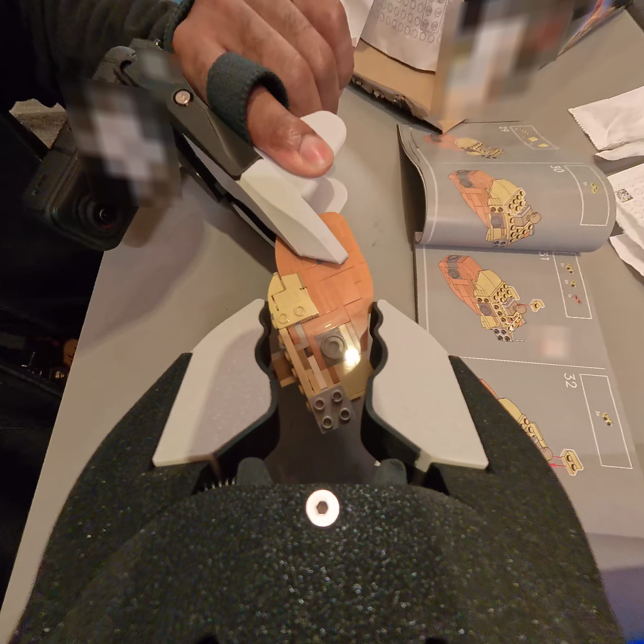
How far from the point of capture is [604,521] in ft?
0.496

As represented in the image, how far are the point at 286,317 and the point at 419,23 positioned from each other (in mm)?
339

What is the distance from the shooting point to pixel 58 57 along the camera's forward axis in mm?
218

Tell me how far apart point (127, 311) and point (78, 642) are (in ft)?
0.694

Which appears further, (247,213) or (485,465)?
(247,213)

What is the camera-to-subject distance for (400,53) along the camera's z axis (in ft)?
0.956

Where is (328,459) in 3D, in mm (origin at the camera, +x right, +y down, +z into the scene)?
(4, 85, 168)

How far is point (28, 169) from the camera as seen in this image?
20.5 cm

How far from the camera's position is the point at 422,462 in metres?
0.063

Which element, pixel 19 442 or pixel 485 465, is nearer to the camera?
pixel 485 465

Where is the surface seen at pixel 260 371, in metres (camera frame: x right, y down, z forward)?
(-0.019, 0.015, 0.084)

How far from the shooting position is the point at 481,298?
19.9cm

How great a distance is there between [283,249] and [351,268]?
0.114 ft

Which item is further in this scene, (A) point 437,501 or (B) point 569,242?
(B) point 569,242

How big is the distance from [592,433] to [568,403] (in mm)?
20

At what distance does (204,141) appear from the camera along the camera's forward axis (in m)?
0.111

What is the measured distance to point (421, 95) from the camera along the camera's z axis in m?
0.280
